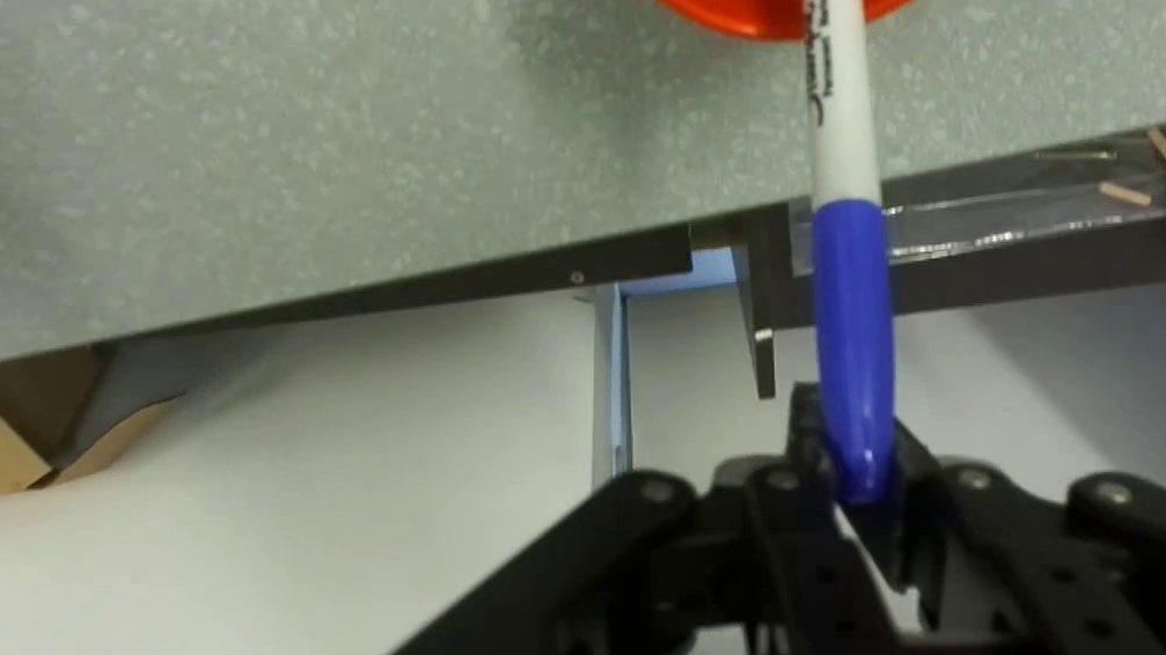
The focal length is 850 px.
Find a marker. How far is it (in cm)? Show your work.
Position in the image: (850, 265)
Opposite edges: (814, 210), (880, 208)
Size in pixels = √((880 - 814)² + (210 - 208)²) = 66 px
Actual size ≈ 1.2 cm
Distance = focal length · actual size / size in pixels = 850 · 1.2 / 66 = 15.5 cm
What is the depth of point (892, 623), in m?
0.089
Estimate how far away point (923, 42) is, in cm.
28.2
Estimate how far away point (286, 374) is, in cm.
80.0
